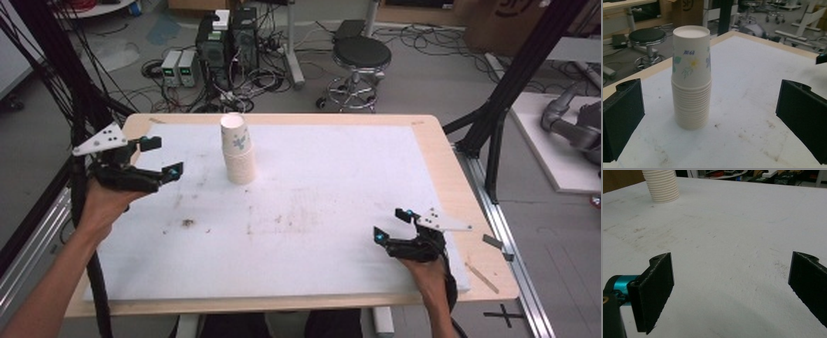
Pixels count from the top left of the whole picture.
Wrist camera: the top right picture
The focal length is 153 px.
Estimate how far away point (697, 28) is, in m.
0.232
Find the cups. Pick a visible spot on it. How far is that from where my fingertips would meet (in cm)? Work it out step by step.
Where the fingertips would meet: pixel (709, 94), depth ≈ 11.4 cm
Cups: pixel (692, 80), depth ≈ 23.3 cm
Ahead = object depth − fingertip depth = 23.3 − 11.4 = 11.9 cm
Right of the fingertips ≈ -1.5 cm
Down from the fingertips ≈ -1.3 cm
Total distance = √(ahead² + right² + down²) = √(11.9² + (-1.5)² + (-1.3)²) = 12.1 cm
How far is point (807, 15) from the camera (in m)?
2.172
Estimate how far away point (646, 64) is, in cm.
151.9
